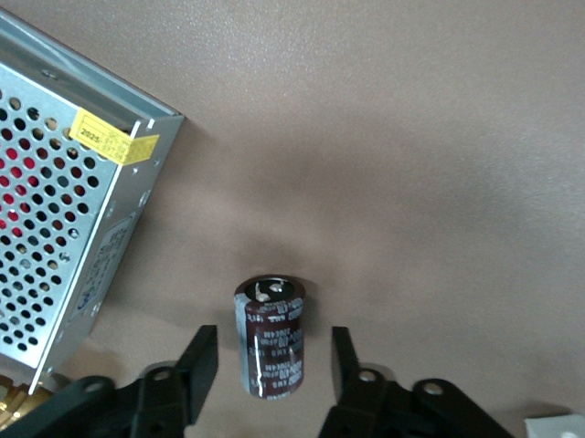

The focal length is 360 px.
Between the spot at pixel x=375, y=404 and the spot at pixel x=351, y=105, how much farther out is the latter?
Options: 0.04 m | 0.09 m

0.04 m

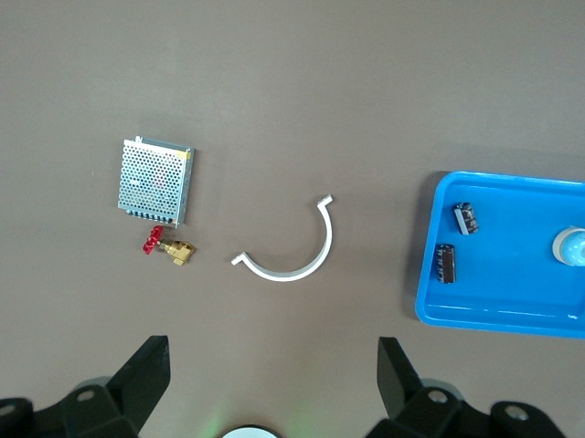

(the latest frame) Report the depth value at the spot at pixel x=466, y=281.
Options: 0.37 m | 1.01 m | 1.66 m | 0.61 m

0.61 m

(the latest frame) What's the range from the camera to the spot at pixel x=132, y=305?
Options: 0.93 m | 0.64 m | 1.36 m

0.64 m

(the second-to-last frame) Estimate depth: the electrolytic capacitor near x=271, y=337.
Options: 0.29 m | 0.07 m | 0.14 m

0.14 m

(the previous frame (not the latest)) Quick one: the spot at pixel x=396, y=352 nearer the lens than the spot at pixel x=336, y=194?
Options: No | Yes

No

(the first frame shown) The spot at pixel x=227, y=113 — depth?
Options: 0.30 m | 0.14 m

0.14 m

